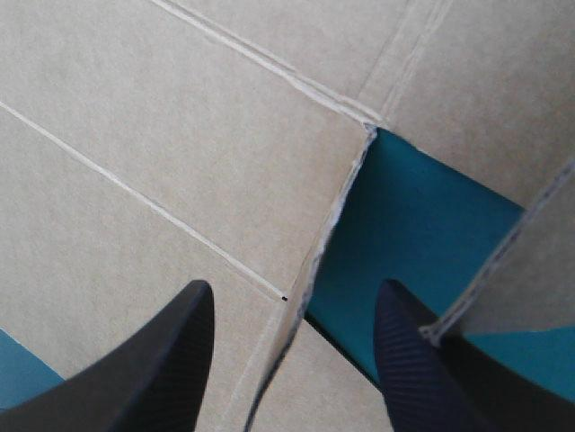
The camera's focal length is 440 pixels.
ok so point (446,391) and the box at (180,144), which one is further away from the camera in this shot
box at (180,144)
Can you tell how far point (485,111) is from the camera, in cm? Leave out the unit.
13.3
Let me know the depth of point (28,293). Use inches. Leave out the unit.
14.1
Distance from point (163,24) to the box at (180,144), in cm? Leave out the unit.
5.1
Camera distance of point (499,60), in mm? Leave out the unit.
125
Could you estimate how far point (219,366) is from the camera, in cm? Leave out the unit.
26.9
